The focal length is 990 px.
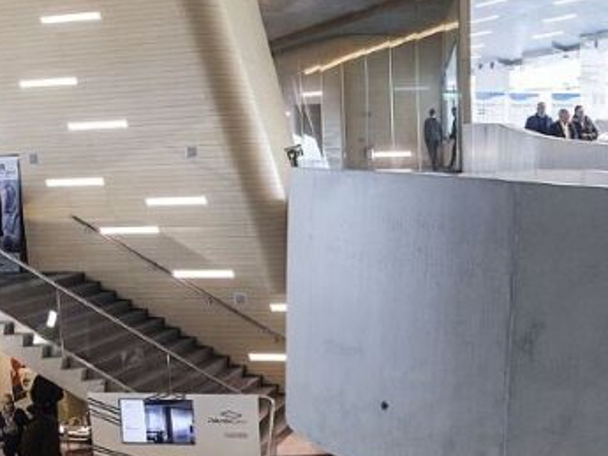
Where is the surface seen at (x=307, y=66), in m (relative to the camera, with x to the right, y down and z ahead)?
(0.17, -5.16, 32.04)

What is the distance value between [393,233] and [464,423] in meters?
1.24

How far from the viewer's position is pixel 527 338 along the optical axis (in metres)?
5.40

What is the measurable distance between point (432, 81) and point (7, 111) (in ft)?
40.0

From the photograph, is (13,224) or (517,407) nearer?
(517,407)

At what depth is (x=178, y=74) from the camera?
17175 mm

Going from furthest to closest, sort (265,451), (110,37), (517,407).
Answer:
(110,37) > (265,451) > (517,407)

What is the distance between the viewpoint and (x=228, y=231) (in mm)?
17658

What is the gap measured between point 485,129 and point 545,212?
1367cm

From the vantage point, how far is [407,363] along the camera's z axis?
594 cm

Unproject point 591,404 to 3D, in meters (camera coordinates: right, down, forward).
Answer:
(1.59, 0.97, 5.30)

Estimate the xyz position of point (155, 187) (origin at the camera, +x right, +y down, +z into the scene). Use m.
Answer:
(-2.54, -0.69, 17.69)

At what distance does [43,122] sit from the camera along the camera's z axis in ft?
58.5

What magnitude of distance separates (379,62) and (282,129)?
32.6ft

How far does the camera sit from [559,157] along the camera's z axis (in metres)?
14.3

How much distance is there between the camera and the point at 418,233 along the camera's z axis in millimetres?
5886

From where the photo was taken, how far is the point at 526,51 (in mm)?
43893

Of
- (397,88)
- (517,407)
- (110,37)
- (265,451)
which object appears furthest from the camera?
(397,88)

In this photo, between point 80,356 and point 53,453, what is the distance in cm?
148

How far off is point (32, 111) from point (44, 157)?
31.6 inches

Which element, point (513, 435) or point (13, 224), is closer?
point (513, 435)

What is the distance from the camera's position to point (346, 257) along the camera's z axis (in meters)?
6.50

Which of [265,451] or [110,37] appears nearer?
[265,451]
